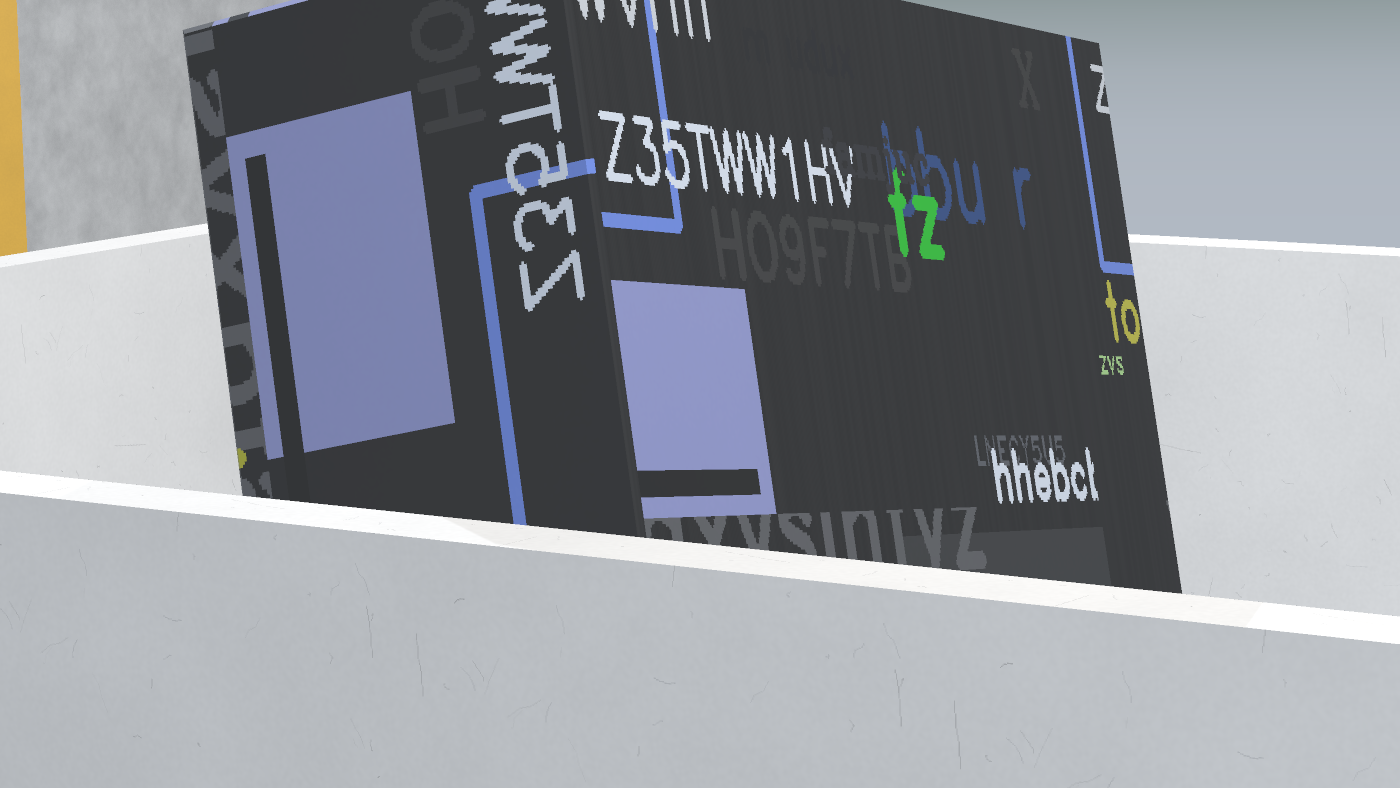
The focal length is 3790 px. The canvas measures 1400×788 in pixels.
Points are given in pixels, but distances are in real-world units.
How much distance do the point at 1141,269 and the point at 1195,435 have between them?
3.2 centimetres

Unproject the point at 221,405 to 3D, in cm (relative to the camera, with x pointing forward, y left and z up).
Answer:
(73.0, 9.2, -0.2)

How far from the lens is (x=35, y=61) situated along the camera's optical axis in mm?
4653

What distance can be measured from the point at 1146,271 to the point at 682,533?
0.222 metres

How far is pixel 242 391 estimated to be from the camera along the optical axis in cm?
50.7

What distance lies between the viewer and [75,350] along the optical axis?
0.693 meters

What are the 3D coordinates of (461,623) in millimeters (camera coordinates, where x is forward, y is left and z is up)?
(417, 26, -25)

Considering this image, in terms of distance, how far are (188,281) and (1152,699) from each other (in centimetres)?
37.7

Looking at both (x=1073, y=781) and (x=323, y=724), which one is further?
(x=323, y=724)

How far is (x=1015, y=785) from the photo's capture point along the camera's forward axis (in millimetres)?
383

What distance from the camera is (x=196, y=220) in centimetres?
499.8

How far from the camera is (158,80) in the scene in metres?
4.899

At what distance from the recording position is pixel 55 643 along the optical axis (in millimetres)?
449

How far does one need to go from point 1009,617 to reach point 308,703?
0.299ft

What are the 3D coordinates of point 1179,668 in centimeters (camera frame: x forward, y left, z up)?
(37.2, -4.7, -2.7)

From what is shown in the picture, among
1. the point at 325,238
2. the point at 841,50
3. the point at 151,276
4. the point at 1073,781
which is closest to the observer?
the point at 1073,781

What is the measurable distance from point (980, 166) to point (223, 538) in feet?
0.596

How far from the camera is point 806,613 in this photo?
0.394m

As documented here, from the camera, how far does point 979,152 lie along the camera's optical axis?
0.579 m

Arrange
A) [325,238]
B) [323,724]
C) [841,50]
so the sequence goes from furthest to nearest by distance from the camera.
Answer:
[841,50] → [325,238] → [323,724]

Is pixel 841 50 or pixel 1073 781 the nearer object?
pixel 1073 781

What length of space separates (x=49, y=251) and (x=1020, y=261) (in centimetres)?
20.4
